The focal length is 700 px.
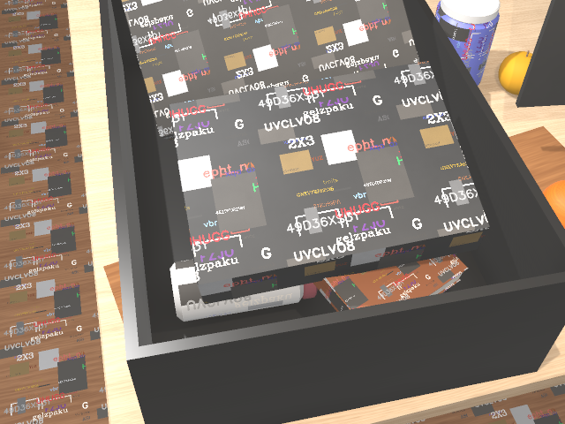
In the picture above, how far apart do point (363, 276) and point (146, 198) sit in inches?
12.33

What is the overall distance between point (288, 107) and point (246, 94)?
4.7cm

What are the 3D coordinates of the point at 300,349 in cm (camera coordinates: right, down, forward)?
(1.5, 11.5, 58.8)

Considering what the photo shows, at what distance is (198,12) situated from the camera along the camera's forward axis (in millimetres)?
779

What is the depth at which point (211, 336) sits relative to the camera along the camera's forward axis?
0.558 meters

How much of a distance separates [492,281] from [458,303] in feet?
0.710

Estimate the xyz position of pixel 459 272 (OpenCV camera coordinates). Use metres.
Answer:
(0.184, 0.063, 0.725)

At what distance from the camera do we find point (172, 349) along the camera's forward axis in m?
0.550

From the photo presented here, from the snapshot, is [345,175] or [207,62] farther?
[207,62]

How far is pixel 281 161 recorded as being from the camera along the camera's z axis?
707mm

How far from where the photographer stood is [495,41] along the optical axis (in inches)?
44.14

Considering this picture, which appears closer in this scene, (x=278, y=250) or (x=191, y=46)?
(x=278, y=250)

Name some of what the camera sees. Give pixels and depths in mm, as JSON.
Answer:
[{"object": "box", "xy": [322, 180], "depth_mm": 696}]

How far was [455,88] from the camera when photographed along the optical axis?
2.650ft

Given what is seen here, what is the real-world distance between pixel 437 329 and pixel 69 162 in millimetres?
1691

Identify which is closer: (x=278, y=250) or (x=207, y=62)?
(x=278, y=250)

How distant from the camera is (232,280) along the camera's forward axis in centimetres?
65.7

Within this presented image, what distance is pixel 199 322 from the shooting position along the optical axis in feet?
2.497
